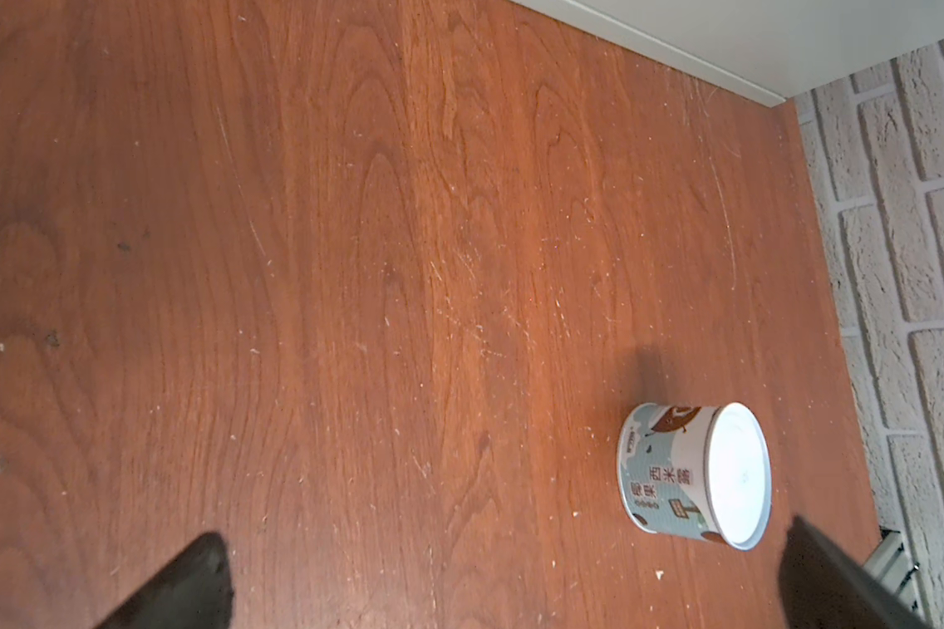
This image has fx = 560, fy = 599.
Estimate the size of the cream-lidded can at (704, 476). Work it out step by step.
Actual size: about 9.4 cm
Opposite edges: (619, 476), (769, 476)
Size in the image = 769 - 619 = 150 px
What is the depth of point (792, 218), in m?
0.630
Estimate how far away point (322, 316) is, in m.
0.241
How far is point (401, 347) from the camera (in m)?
0.264
